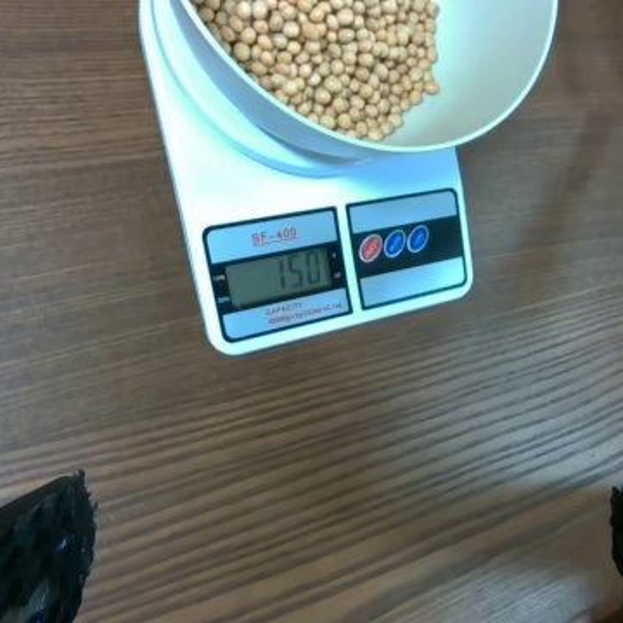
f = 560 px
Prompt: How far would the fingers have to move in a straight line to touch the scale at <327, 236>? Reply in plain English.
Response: The distance separating the scale at <327, 236> from the fingertips is 20.1 cm.

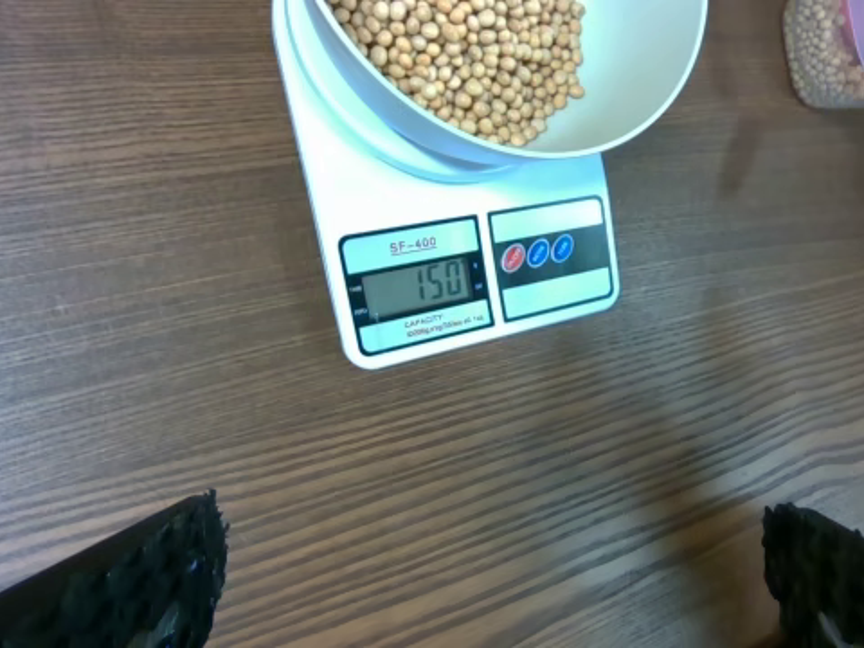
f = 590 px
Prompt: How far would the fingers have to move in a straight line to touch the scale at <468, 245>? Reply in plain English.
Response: The distance separating the scale at <468, 245> from the fingertips is 20.2 cm.

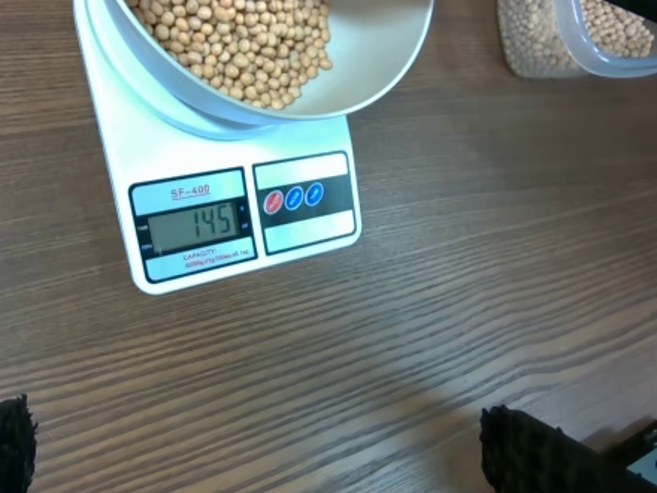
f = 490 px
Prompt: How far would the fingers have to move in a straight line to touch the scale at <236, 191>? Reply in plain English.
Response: The distance separating the scale at <236, 191> from the fingertips is 20.1 cm.

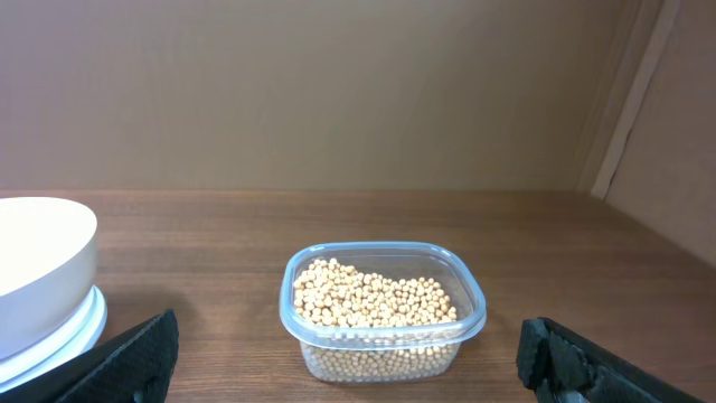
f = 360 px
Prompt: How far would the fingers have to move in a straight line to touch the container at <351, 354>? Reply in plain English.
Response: The distance separating the container at <351, 354> from the fingertips is 18.5 cm.

